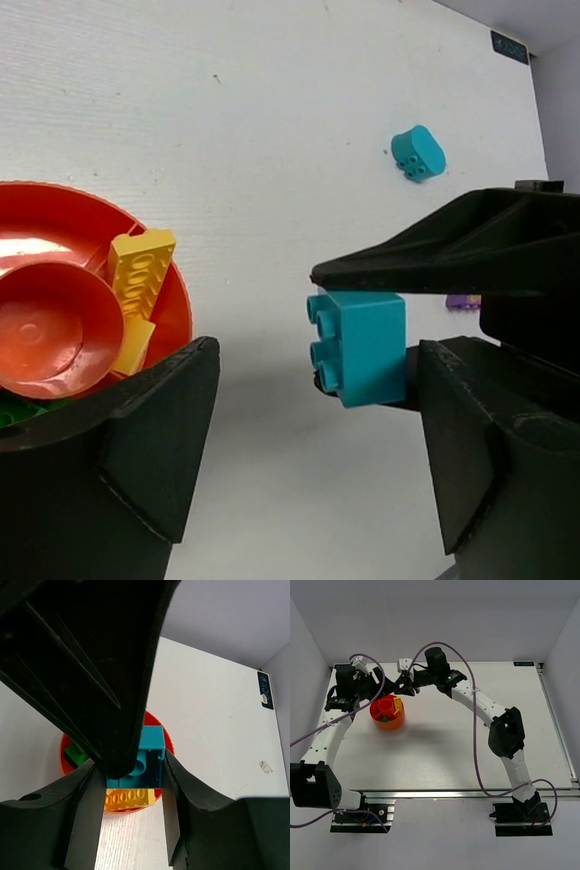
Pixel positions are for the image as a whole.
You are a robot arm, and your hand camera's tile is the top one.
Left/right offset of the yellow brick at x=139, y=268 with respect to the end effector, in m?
I need to move sideways to line up with the yellow brick at x=139, y=268, and the move is 0.101 metres left.
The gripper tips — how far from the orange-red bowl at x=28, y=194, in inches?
The gap from the gripper tips to the orange-red bowl at x=28, y=194 is around 7.3 inches.
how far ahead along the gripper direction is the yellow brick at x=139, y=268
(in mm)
Depth-wise, along the approach, the yellow brick at x=139, y=268 lies in front of the fingers by 92 millimetres.
